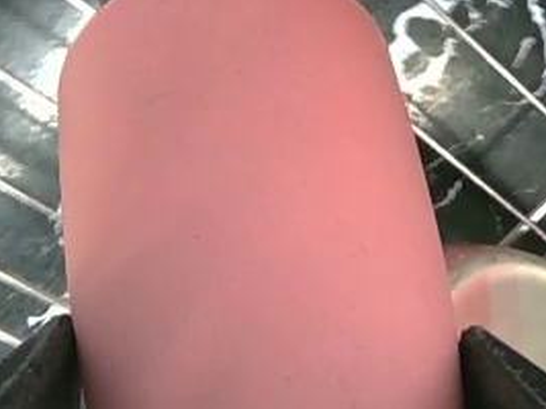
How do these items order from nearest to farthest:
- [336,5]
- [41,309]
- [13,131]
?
[336,5], [13,131], [41,309]

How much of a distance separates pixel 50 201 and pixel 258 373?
0.18 m

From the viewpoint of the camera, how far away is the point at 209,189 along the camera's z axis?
124 mm

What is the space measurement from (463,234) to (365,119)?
0.18 metres

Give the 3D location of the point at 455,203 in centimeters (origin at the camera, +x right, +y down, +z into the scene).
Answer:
(6.9, 0.0, 30.2)

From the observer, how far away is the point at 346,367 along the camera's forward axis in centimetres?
11.1

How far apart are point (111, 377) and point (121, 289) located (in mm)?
13

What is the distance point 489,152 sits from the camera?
0.29 meters

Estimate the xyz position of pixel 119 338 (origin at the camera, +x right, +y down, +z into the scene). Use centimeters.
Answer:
(-2.3, 2.0, 12.1)

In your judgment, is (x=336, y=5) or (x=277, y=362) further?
(x=336, y=5)

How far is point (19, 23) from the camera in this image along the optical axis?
0.24 metres

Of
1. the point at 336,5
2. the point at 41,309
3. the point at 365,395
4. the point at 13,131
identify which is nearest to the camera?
the point at 365,395

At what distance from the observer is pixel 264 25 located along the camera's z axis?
144 mm

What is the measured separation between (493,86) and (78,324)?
0.632 ft

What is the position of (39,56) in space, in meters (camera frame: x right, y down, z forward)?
(-0.072, -0.046, 0.250)

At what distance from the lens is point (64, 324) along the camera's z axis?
0.455 feet

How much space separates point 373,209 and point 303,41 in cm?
3.6

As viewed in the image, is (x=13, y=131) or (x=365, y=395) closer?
(x=365, y=395)

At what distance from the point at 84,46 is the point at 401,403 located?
92 millimetres

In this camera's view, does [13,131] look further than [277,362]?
Yes

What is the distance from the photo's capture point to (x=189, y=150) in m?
0.13

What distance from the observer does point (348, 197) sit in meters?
0.13

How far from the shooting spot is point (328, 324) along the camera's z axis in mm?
113
